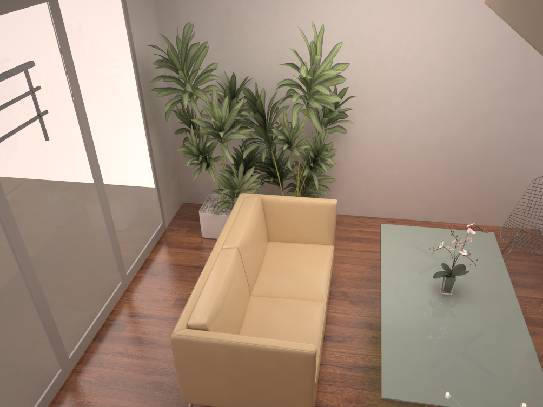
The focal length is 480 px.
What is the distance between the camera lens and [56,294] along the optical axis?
3289mm

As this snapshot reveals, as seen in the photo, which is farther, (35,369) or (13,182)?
(35,369)

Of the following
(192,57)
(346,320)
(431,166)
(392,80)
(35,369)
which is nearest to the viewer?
(35,369)

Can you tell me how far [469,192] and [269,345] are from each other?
326 centimetres

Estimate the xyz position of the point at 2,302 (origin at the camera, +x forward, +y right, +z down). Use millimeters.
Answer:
(2770, -1594, 589)

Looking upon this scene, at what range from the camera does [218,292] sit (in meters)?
3.01

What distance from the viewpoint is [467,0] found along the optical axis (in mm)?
4196

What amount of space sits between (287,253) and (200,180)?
6.13 feet

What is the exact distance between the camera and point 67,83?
11.0 ft

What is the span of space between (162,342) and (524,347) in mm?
2605

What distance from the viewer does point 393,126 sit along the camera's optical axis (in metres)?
4.83

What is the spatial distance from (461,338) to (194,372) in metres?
1.70

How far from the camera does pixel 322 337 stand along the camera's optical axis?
3.26 meters

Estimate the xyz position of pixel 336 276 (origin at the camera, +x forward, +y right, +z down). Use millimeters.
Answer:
(4453, 613, 687)

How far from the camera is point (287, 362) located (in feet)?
8.76

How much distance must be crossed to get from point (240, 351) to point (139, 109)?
105 inches

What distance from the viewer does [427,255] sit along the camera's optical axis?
3769 mm

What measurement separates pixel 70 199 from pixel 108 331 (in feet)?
3.89

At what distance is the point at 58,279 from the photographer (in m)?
3.30

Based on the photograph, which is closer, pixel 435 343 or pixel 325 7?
pixel 435 343

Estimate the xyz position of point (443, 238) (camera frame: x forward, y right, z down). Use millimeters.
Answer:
(3983, 1430, 290)

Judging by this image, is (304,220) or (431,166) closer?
(304,220)

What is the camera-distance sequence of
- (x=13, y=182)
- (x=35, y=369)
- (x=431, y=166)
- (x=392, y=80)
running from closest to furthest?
(x=13, y=182) → (x=35, y=369) → (x=392, y=80) → (x=431, y=166)
